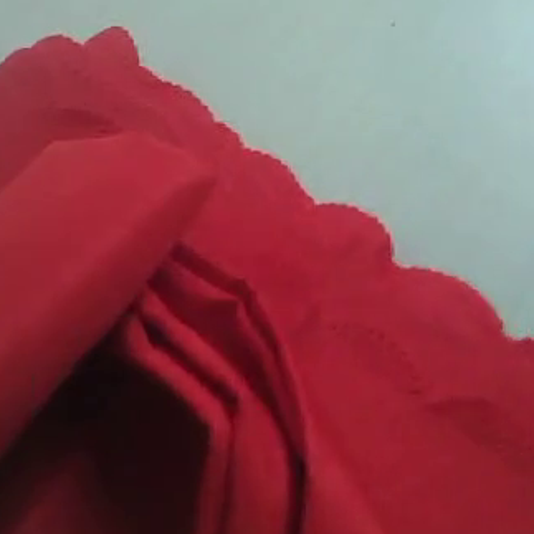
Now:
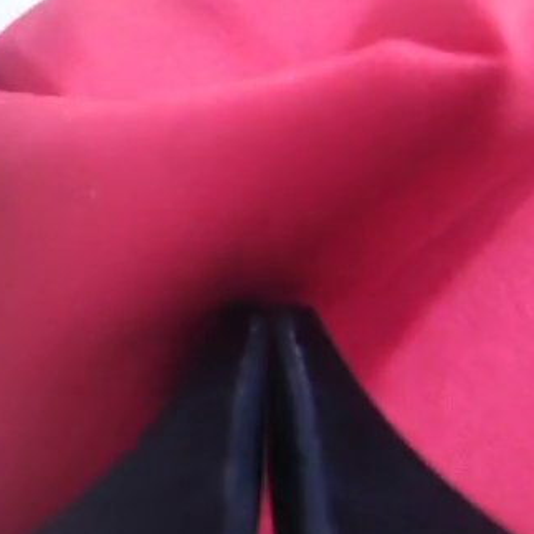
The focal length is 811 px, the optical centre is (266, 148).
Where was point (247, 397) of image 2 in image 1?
on the gripper
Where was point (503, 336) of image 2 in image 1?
out of view
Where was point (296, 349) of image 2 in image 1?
on the gripper
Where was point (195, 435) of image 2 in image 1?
on the gripper
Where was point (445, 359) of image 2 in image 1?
out of view
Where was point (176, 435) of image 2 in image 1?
on the gripper
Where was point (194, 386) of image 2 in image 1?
on the gripper
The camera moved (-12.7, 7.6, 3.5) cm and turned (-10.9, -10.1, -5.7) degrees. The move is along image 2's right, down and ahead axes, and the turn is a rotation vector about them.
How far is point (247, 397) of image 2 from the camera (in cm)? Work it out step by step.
Match in image 1: it moves with the camera, so can't triangulate
Depth: about 8.9 cm
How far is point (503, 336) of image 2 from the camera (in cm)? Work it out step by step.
Match in image 1: out of view, so can't triangulate
Depth: about 16.3 cm
